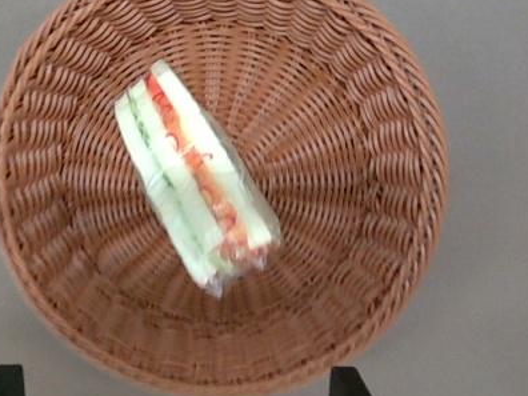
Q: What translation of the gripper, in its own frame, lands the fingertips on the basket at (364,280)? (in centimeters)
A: right by 11.4, down by 3.1, forward by 19.4
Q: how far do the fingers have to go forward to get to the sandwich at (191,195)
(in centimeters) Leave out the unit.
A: 12.0
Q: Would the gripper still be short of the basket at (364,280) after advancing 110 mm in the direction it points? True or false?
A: True.
